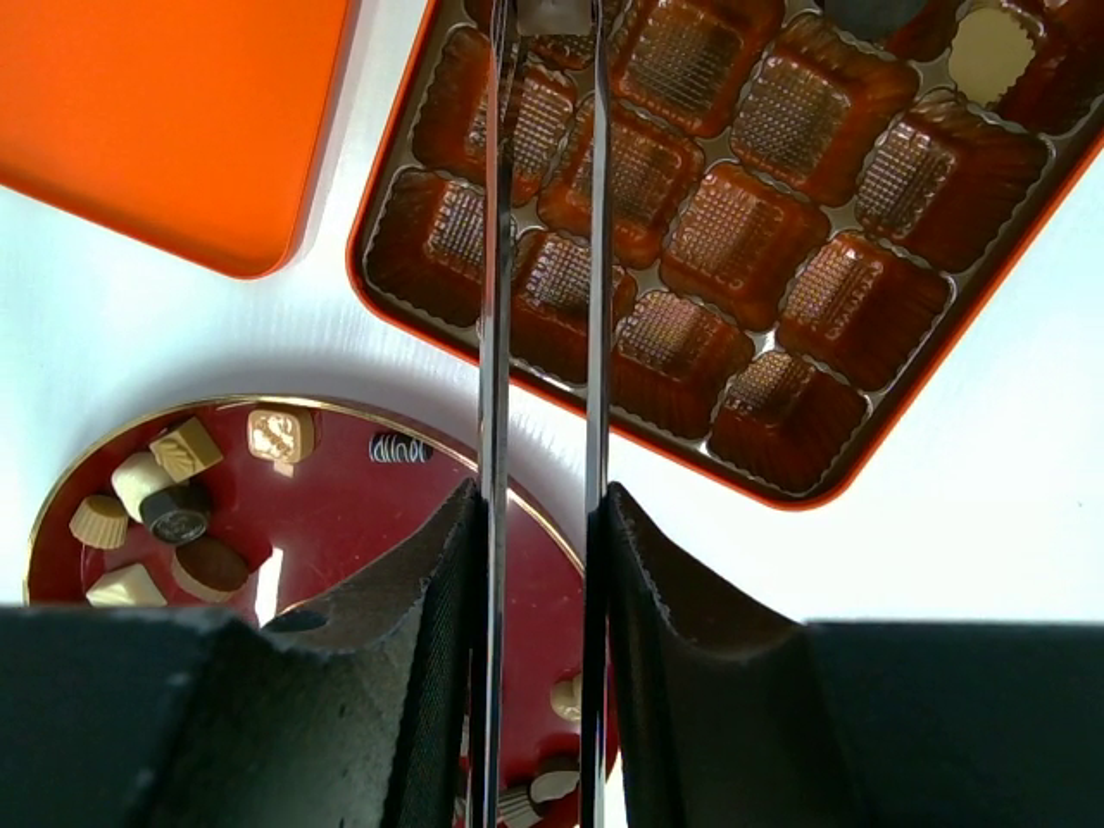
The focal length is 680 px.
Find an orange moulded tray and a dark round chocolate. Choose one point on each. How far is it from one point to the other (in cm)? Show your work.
Orange moulded tray: at (166, 121), depth ≈ 25.9 cm
Dark round chocolate: at (175, 513), depth ≈ 29.9 cm
Offset in the image plane ≈ 15.9 cm
Depth offset = 29.9 - 25.9 = 4.0 cm
Distance = √(offset in the image plane² + depth offset²) = √(15.9² + 4.0²) = 16.4 cm
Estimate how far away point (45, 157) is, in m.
0.27
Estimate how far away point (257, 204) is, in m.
0.27
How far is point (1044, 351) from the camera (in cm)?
25.6
